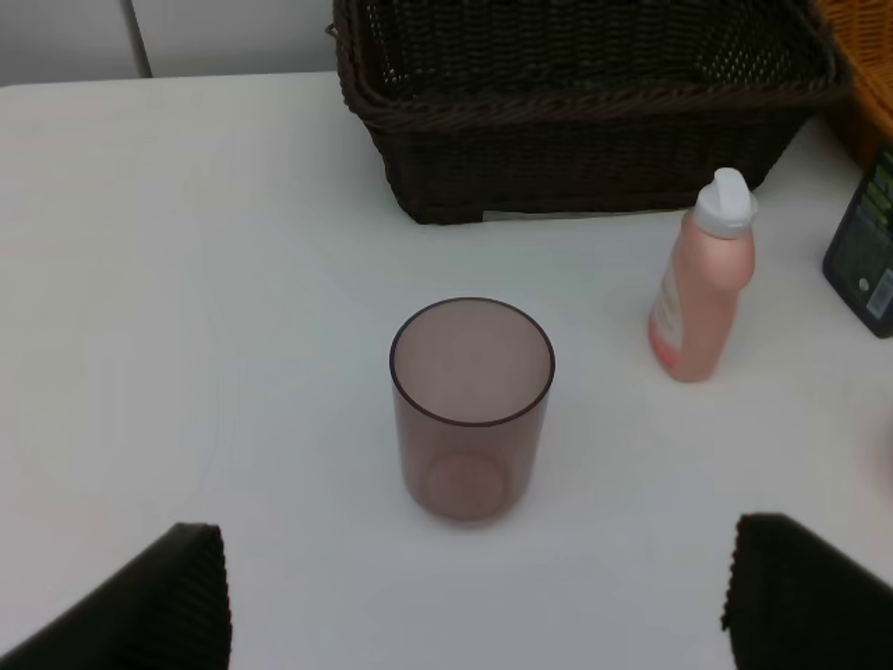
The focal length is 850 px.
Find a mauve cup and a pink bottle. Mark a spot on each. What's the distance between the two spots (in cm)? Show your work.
Mauve cup: at (472, 362), depth: about 39.9 cm
Pink bottle: at (712, 261), depth: about 41.3 cm
Offset across the image: about 12.6 cm
Depth offset = 41.3 - 39.9 = 1.4 cm
Straight-line distance = sqrt(offset across the image^2 + depth offset^2) = sqrt(12.6^2 + 1.4^2) = 12.7 cm
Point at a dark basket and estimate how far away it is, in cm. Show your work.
Location: (497, 105)
Edges: (355, 111), (811, 111)
Span in the image = 811 - 355 = 456 px
Real span: about 26.1 cm
Depth = focal length * real span / span in the image = 850 * 26.1 / 456 = 48.7 cm
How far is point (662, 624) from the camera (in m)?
0.38
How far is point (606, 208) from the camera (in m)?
0.56
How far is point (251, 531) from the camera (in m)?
0.41
